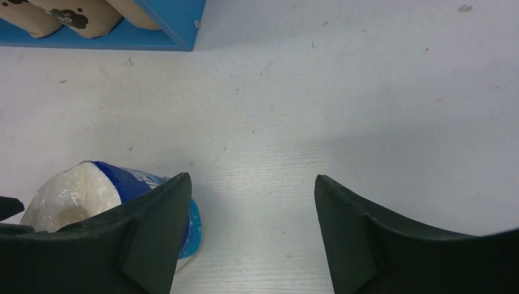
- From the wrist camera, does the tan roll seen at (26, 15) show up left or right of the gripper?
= left
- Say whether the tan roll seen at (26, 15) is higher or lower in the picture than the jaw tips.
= higher
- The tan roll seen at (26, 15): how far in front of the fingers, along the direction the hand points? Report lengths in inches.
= 11.8
